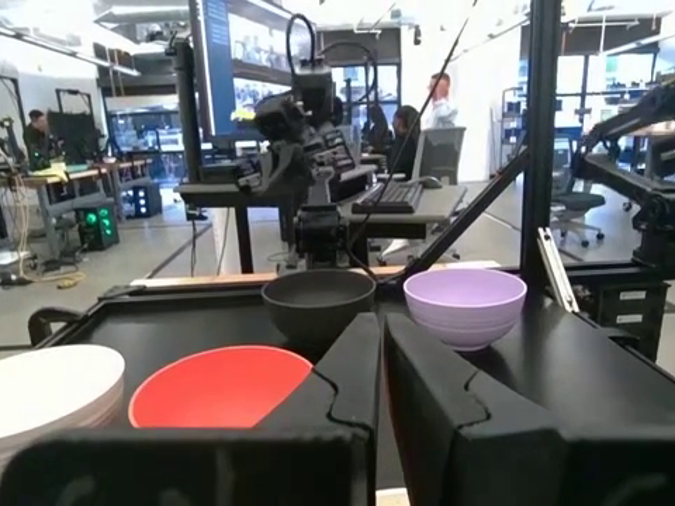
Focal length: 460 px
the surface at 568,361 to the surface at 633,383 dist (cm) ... 6.9
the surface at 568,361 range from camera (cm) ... 53.1
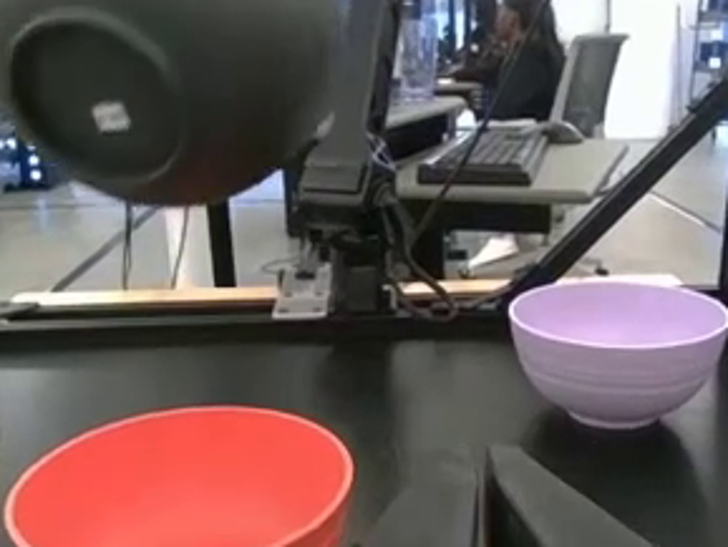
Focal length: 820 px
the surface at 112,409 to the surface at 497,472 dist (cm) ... 57.5
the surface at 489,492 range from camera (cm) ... 9.2
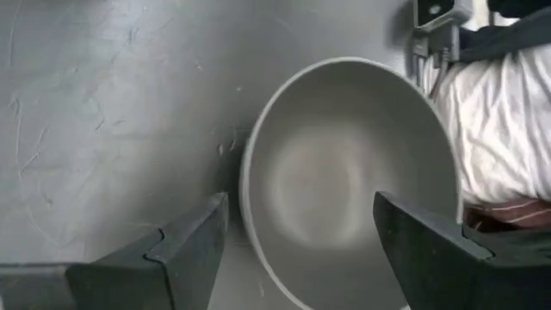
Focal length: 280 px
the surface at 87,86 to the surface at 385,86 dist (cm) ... 19.9
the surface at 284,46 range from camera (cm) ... 24.2
